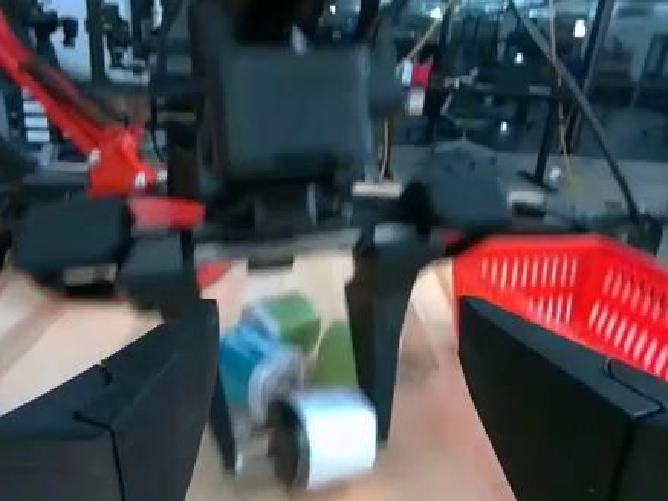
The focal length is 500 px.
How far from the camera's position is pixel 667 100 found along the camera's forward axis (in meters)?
4.249

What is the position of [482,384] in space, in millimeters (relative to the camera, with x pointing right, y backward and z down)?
(28, -96, 25)

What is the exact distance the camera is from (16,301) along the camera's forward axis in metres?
0.295

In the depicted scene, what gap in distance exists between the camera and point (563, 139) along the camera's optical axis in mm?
4283

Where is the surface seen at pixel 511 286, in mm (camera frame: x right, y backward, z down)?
(106, -308, 21)

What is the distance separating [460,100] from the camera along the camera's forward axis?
4124 millimetres

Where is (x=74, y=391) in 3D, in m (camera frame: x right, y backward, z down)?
(-0.035, -0.065, 0.019)

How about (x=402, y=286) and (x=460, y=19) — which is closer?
(x=402, y=286)

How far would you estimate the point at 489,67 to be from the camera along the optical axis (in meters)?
3.927

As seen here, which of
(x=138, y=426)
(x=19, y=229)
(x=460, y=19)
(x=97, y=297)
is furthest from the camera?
(x=460, y=19)

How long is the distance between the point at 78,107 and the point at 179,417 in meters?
0.315

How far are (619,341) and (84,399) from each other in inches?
12.18

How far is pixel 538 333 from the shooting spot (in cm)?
8.6

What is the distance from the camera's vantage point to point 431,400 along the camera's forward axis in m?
0.249

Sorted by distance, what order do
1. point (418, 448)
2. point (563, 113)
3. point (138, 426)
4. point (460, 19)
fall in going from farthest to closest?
point (563, 113)
point (460, 19)
point (418, 448)
point (138, 426)

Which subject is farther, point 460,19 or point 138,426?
point 460,19

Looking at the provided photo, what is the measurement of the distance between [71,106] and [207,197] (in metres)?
0.212

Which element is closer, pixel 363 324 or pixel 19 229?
pixel 19 229

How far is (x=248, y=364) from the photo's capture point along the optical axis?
217mm

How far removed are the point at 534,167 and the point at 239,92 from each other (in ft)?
14.989

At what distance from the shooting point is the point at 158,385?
0.071 metres

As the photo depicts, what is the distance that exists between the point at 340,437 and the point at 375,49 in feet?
0.433

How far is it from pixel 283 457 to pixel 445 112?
4.240m
